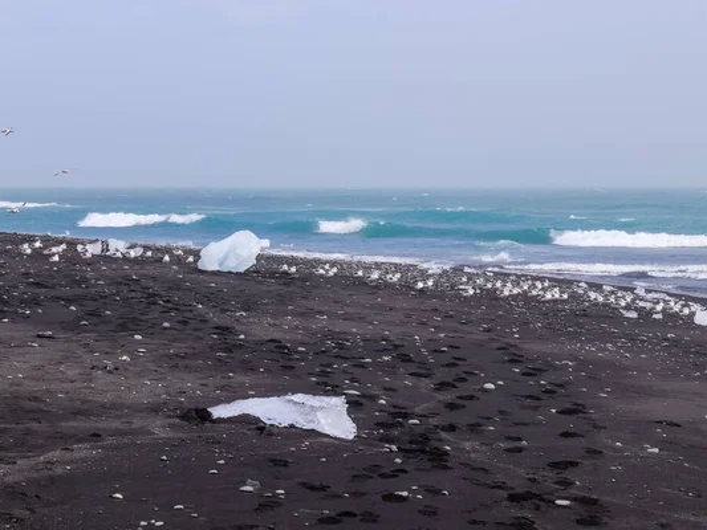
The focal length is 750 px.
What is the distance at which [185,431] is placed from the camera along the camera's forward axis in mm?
6082

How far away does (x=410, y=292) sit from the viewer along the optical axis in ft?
56.7

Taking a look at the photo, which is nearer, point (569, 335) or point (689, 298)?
point (569, 335)

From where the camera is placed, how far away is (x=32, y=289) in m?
12.5

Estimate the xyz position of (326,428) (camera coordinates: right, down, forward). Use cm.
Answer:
(-22, 138, 632)

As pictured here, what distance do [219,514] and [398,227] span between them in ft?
154

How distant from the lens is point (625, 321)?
49.2 ft

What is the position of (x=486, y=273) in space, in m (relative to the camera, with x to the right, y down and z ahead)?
(4.26, 0.28, 24.19)

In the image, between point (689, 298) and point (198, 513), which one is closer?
point (198, 513)

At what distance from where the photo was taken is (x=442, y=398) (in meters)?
7.87

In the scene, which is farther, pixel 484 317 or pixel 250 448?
pixel 484 317

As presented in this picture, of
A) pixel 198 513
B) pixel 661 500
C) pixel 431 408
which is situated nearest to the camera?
pixel 198 513

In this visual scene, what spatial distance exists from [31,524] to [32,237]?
76.1ft

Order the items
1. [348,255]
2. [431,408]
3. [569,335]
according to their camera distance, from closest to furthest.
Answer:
[431,408]
[569,335]
[348,255]

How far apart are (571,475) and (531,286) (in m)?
14.3

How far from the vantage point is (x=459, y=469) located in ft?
18.6

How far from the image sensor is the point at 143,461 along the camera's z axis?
533 cm

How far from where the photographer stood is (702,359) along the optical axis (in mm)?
11507

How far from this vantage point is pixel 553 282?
21.8 m

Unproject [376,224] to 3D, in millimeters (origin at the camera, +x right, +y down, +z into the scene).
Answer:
(1595, -2862, 53241)

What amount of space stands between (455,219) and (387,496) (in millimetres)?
56709

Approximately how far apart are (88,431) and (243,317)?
613cm

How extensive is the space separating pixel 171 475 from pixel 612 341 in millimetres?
9288
